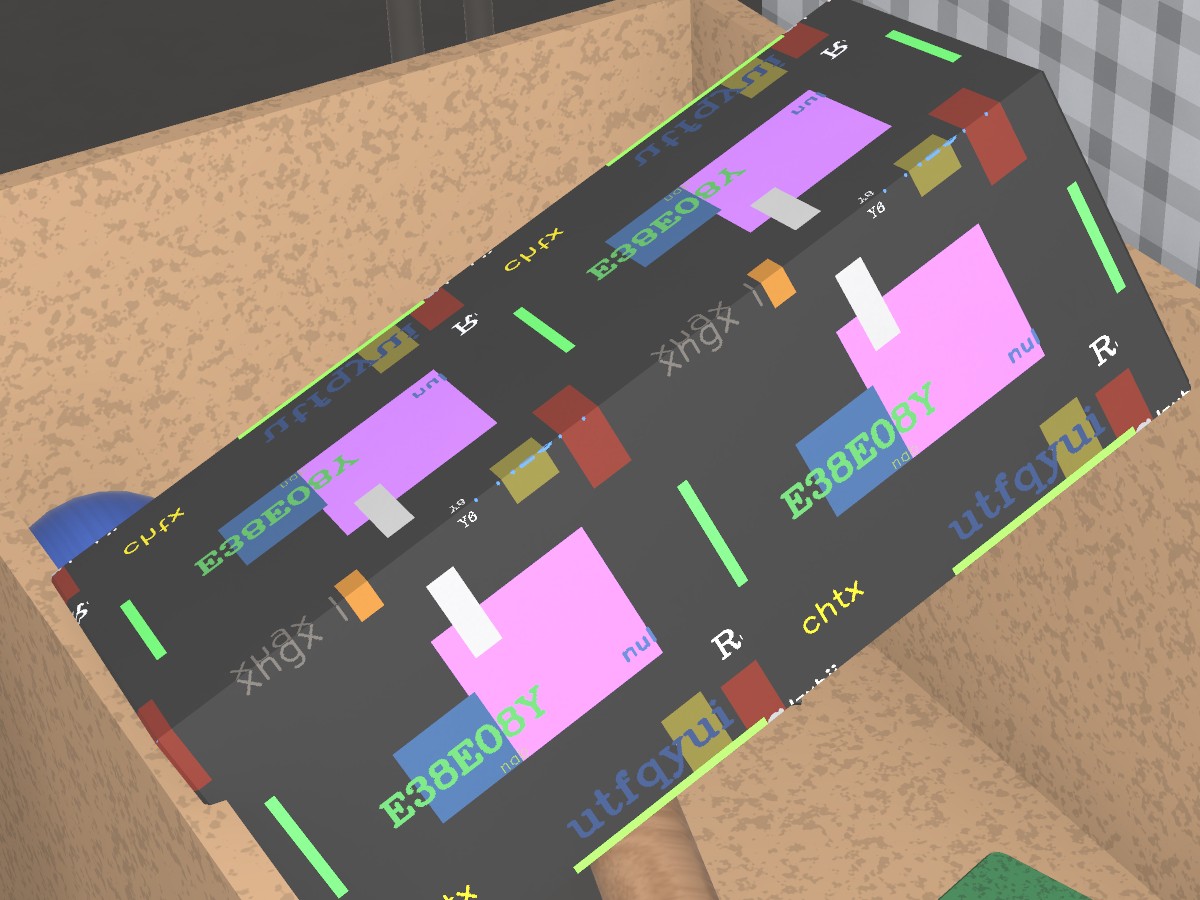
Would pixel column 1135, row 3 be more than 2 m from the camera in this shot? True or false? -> false
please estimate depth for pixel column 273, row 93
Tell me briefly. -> Roughly 2.764 m.
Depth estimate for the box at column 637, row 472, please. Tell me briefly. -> Its depth is about 0.477 m.
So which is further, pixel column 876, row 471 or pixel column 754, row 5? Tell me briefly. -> Pixel column 754, row 5, by depth.
